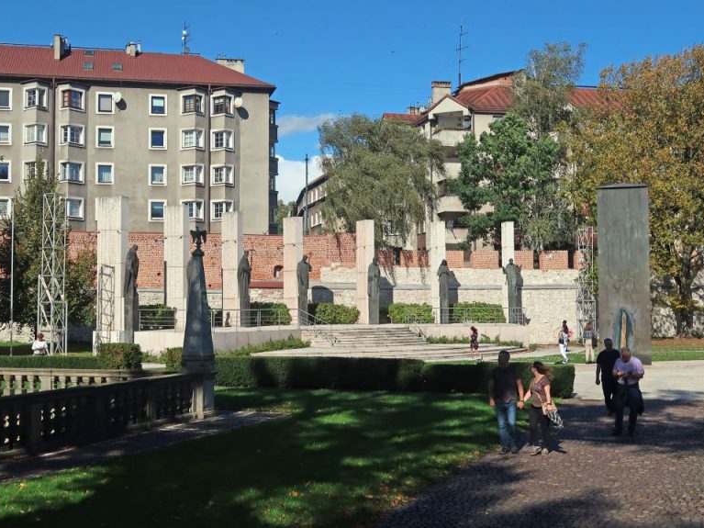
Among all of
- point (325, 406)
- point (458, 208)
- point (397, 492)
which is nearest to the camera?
point (397, 492)

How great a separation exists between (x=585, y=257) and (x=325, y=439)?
39.6 m

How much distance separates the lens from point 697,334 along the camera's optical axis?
51.7m

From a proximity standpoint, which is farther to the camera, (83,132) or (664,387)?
(83,132)

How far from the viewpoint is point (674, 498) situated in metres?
10.7

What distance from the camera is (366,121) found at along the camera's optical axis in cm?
5903

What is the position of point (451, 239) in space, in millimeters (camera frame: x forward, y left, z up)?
(67581, -7153, 1788)

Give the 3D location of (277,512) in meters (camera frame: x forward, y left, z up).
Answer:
(9.45, 0.75, -2.51)

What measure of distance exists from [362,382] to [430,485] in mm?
12021

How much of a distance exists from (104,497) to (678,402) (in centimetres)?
1513

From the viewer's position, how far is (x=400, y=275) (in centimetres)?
5180

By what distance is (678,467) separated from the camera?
12745 millimetres

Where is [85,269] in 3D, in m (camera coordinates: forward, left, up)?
(43.20, 12.25, -0.25)

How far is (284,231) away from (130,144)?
23279 millimetres

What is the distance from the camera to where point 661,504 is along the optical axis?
10.4 meters

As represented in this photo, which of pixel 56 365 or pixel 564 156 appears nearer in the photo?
pixel 56 365

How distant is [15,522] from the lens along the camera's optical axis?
868cm

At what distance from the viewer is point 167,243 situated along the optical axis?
41.2 metres

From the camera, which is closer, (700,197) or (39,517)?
(39,517)

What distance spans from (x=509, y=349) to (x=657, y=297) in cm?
1266

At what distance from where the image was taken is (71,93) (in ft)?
200

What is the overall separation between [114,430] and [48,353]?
2395 centimetres

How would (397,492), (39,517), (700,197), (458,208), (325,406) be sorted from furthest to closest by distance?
1. (458,208)
2. (700,197)
3. (325,406)
4. (397,492)
5. (39,517)
